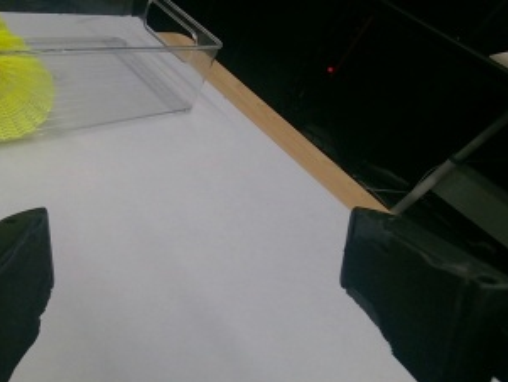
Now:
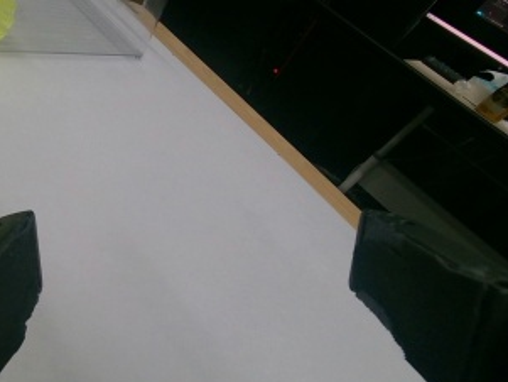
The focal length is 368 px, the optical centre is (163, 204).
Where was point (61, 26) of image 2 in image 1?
[104, 98]
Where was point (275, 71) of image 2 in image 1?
[330, 70]
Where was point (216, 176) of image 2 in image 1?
[284, 257]
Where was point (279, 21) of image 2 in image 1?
[333, 20]
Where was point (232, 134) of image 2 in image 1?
[297, 193]
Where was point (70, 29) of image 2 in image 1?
[113, 99]
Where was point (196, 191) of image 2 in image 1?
[263, 284]
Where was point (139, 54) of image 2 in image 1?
[188, 107]
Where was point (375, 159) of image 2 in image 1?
[452, 164]
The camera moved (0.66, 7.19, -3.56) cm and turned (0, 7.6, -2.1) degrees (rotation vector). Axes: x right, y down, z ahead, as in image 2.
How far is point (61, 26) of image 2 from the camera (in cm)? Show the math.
Same point in image 1: (104, 98)
Lens distortion: small
Corrected for the turn = (104, 98) rotated by (0, -7.6, 2.1) degrees = (57, 92)
Disparity in y = 92 - 26 = 66 px
Pixels from centre = 92 - 204 = -112 px
Depth = (focal length * move down - pixels from centre * move ahead) / disparity = (368 * 7.19 - (-112) * (-3.56)) / 66 = (2645.92 - 398.72) / 66 = 2247.2 / 66 = 34.0 cm
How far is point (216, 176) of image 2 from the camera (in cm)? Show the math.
Same point in image 1: (284, 257)
Lens distortion: small
Corrected for the turn = (284, 257) rotated by (0, -7.6, 2.1) degrees = (230, 259)
Disparity in y = 259 - 176 = 83 px
Pixels from centre = 259 - 204 = 55 px
Depth = (focal length * move down - pixels from centre * move ahead) / disparity = (368 * 7.19 - 55 * (-3.56)) / 83 = (2645.92 - (-195.8)) / 83 = 2841.72 / 83 = 34.2 cm
